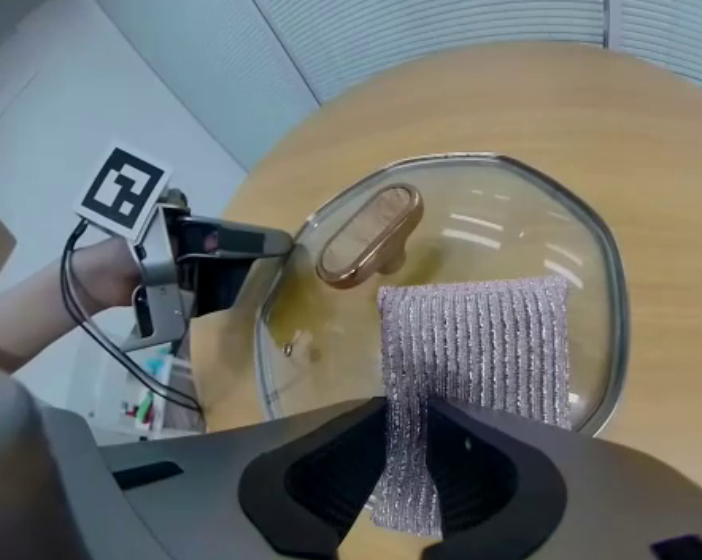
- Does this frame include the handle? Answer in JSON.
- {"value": true}
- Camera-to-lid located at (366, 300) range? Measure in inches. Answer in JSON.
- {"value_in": 7.9}
